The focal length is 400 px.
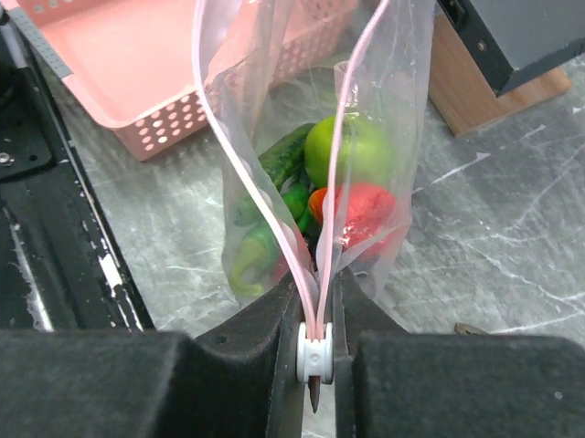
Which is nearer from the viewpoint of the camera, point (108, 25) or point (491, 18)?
point (491, 18)

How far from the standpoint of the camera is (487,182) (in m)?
0.467

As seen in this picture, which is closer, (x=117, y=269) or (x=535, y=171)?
(x=117, y=269)

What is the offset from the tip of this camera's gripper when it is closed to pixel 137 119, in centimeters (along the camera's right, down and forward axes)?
(-13.8, -10.0, 19.4)

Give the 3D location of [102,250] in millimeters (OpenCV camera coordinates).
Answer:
(-173, 29, 385)

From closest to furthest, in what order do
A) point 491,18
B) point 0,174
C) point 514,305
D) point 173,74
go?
1. point 491,18
2. point 0,174
3. point 514,305
4. point 173,74

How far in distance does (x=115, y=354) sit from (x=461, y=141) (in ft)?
1.688

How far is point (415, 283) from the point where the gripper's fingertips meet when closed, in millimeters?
294

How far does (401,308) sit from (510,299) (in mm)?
133

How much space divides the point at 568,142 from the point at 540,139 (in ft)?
0.147

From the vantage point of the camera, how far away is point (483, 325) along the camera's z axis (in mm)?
407

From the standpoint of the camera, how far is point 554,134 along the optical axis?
0.507 meters

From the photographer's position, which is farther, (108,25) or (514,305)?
(108,25)

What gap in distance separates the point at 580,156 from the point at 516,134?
0.332 feet

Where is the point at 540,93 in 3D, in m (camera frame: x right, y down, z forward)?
(0.349, -0.177, 0.518)

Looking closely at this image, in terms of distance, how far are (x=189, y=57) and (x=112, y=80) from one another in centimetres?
8.5

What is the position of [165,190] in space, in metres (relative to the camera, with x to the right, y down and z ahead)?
(-0.125, -0.029, 0.412)

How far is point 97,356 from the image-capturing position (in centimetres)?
3.4

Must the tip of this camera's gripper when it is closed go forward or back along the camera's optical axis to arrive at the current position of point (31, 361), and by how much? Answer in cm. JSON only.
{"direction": "back", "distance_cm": 11.4}

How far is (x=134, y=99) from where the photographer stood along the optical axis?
435mm

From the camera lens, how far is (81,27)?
1.498 ft

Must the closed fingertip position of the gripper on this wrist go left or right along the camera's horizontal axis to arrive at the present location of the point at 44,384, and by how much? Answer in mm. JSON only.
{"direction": "left", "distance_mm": 31}

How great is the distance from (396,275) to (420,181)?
12.0 cm

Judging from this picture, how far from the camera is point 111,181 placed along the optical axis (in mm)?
408

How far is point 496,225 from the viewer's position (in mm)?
449

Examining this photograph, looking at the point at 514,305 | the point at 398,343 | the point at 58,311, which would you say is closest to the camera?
the point at 398,343

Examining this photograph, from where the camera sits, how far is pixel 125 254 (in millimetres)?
387
